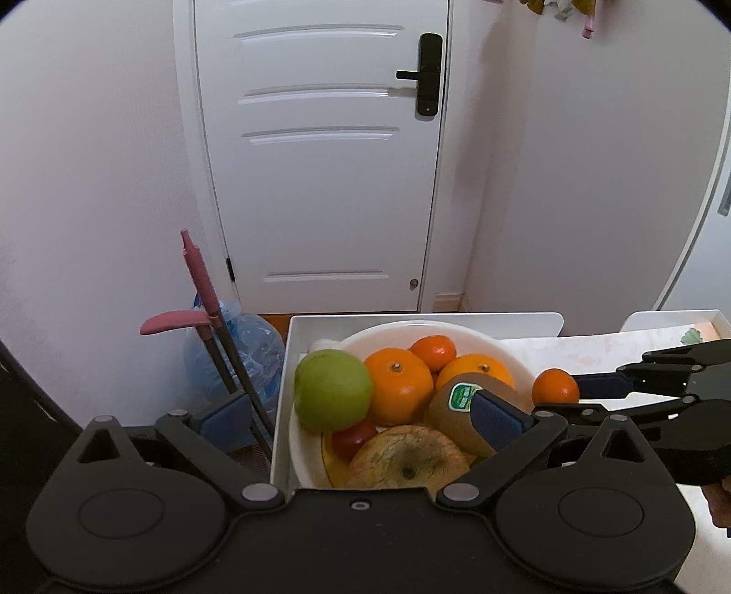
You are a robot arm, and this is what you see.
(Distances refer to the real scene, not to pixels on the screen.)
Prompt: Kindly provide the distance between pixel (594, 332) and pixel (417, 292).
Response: 34.2 in or so.

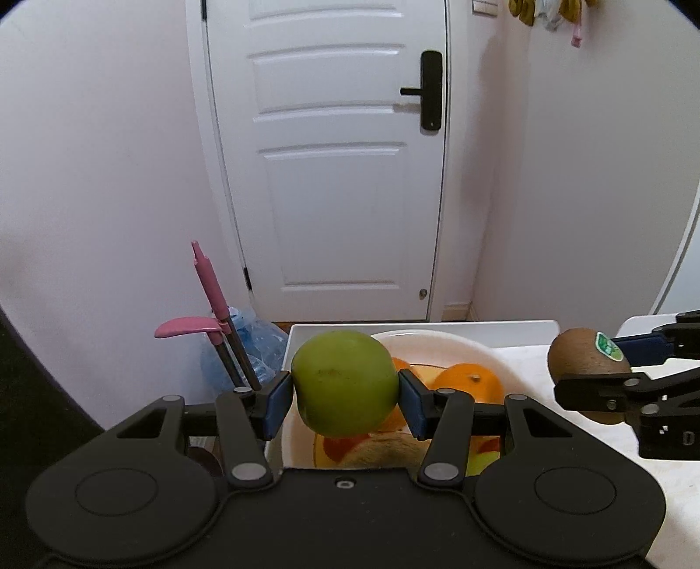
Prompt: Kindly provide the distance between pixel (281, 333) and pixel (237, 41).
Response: 37.2 in or so.

